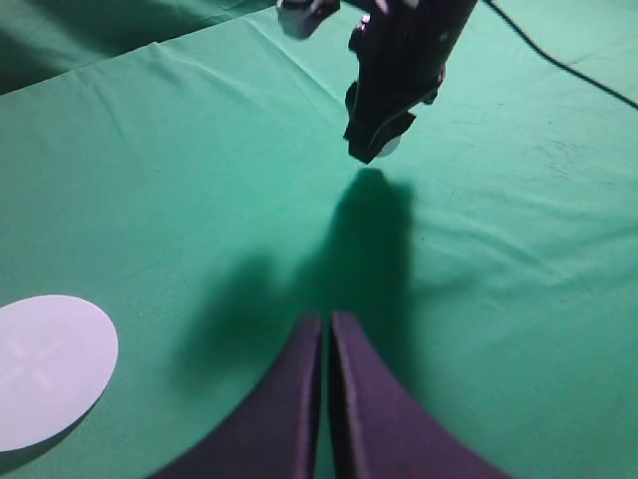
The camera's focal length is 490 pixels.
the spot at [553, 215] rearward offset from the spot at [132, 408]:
81 millimeters.
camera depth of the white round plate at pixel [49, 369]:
346 millimeters.
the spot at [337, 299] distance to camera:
373 millimeters.
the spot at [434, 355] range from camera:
337 millimeters.
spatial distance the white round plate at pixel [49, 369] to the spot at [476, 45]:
549 millimeters.
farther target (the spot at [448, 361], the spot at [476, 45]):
The spot at [476, 45].
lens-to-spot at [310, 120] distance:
524 millimeters.
